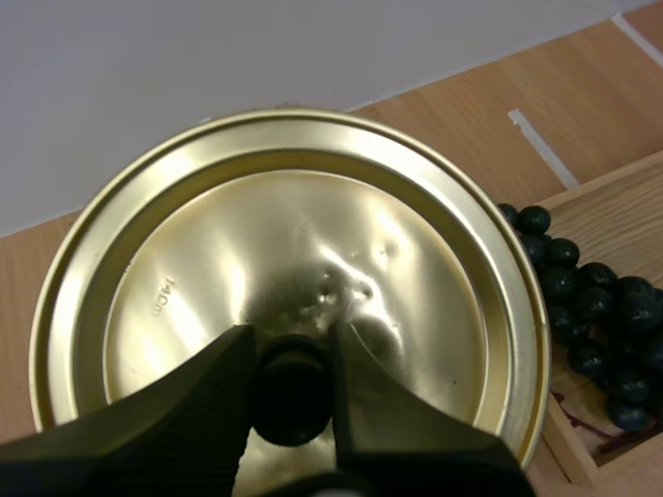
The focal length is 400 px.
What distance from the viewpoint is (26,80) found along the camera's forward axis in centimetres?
29.3

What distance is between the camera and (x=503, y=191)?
0.320 m

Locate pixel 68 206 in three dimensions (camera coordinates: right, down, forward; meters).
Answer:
(-0.209, -0.032, 0.309)

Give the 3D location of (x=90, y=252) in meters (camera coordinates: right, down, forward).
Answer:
(-0.089, 0.002, 0.144)

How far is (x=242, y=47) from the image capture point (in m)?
0.325

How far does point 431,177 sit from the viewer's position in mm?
152

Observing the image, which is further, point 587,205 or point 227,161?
point 587,205

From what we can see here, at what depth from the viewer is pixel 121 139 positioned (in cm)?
32.5

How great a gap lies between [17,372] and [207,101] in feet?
0.786

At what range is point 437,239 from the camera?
0.513ft

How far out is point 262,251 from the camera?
0.492ft

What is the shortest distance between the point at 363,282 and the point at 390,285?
10 millimetres

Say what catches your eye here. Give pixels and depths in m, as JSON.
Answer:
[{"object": "knob", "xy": [292, 398], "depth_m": 0.110}]

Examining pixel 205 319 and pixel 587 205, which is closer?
pixel 205 319

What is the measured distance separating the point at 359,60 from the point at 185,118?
154 millimetres

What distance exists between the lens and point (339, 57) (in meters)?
0.336

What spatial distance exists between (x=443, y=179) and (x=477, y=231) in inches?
0.91

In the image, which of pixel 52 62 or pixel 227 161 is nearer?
pixel 227 161
